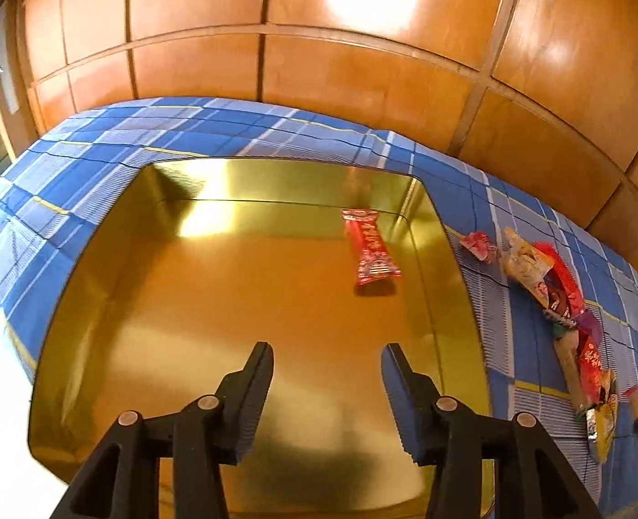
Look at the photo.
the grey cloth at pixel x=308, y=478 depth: No grey cloth visible
depth difference (the surface at x=493, y=166 farther than the little red printed candy wrapper at pixel x=371, y=248): 20.4 cm
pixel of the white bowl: Can't see any white bowl
blue plaid cloth (x, y): x=100, y=149
